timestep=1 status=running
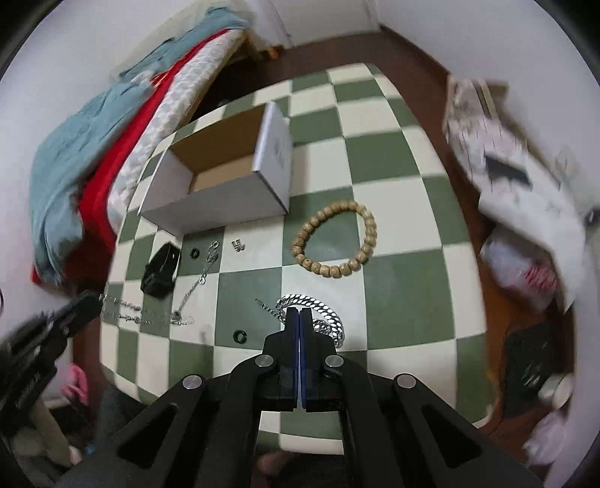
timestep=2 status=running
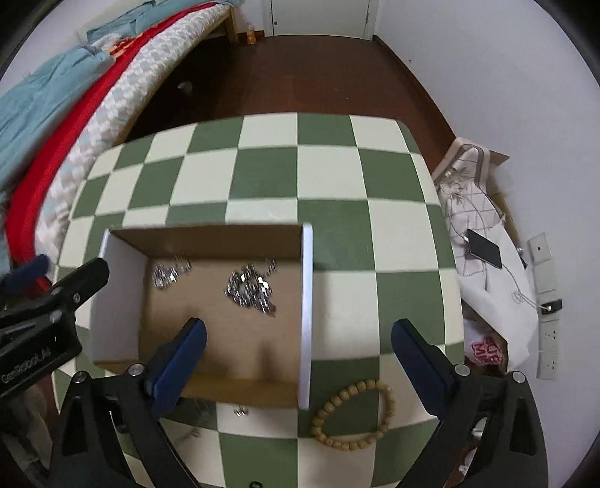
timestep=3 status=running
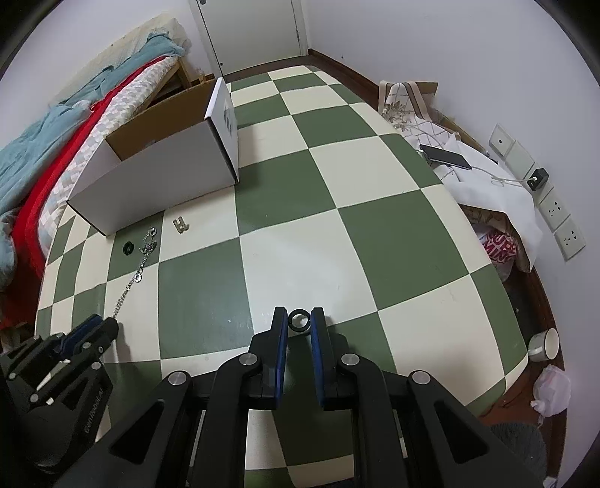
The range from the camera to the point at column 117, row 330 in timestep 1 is 278 mm.
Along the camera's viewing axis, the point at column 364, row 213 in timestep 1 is 203 mm out.
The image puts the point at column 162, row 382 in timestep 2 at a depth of 62 mm.
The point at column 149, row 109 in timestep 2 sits 960 mm from the camera.
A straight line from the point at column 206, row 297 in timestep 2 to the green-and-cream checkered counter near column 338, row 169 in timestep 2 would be 194 mm long.
